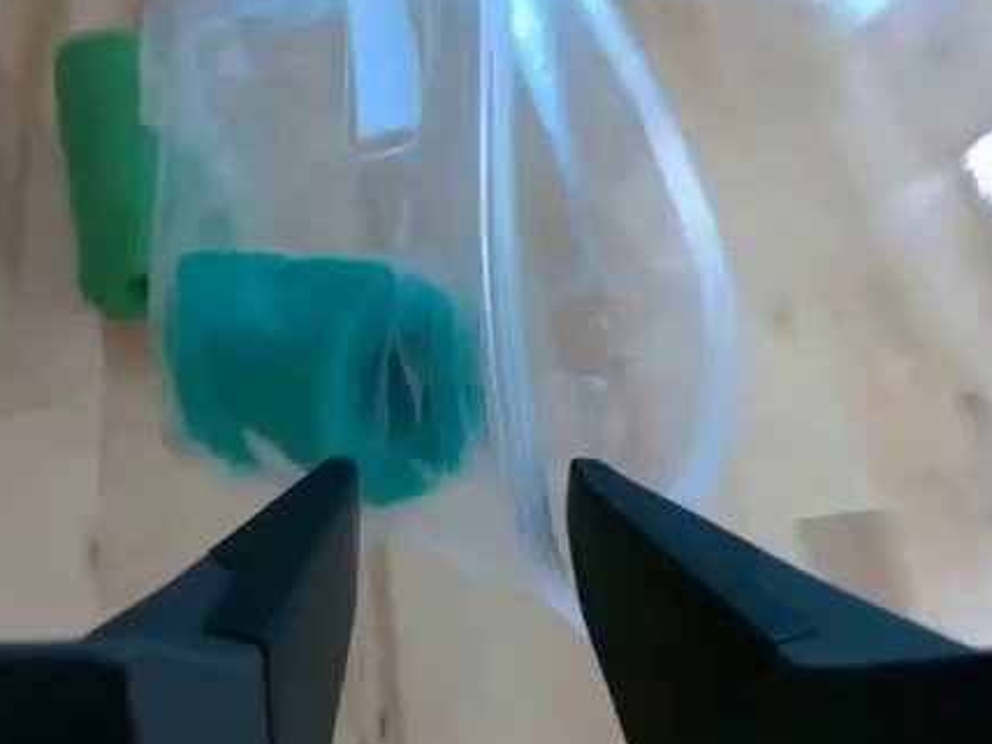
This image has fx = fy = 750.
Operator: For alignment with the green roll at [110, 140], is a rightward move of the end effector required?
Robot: No.
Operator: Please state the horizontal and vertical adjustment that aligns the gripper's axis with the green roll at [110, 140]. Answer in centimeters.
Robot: Left by 11.2 cm; up by 3.6 cm.
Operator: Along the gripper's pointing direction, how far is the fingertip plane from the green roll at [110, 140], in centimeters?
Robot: 17.6 cm.
